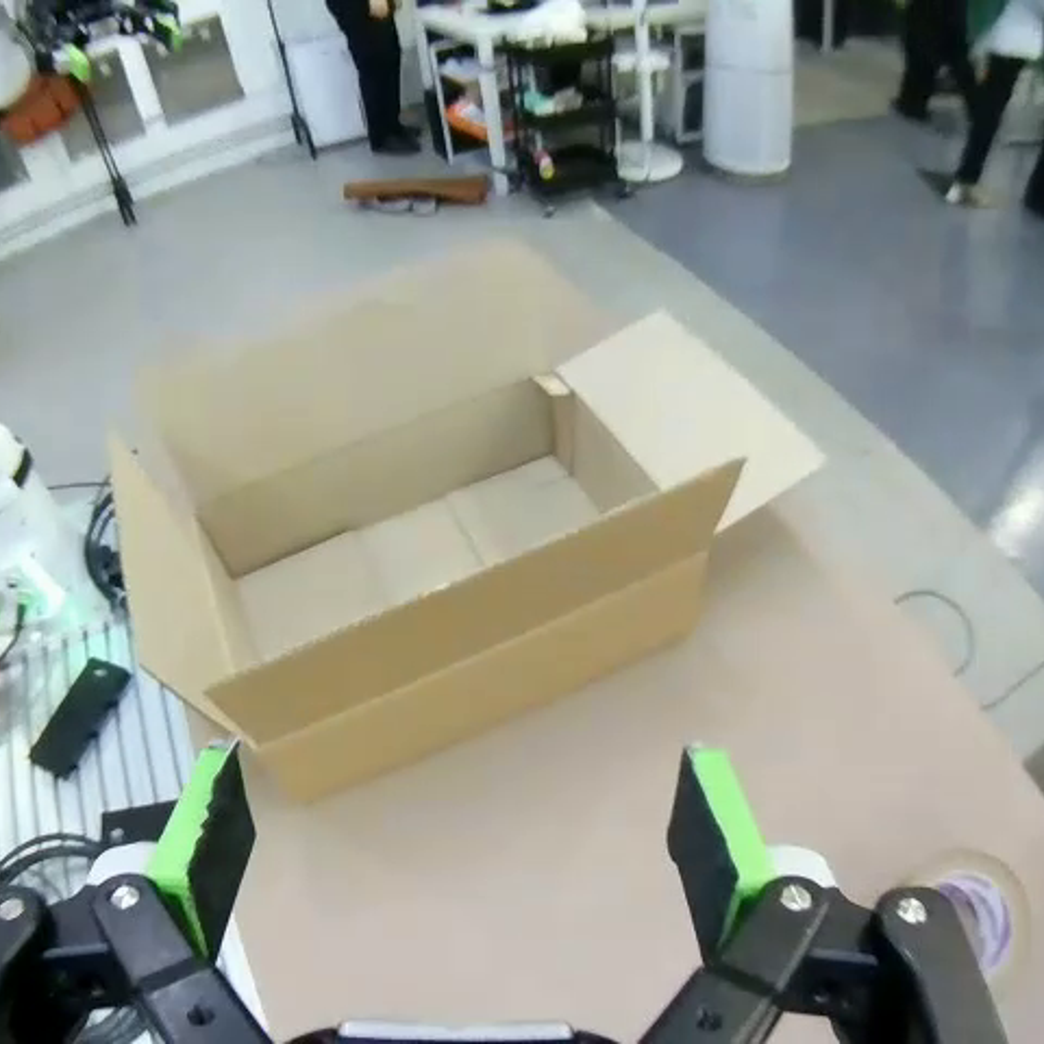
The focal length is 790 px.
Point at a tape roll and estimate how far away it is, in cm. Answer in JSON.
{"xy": [979, 886], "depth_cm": 40.2}
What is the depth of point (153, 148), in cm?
368.3
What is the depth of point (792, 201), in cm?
278.8
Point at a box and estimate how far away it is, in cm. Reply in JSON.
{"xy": [420, 510], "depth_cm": 76.4}
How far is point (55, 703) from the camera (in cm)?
85.6
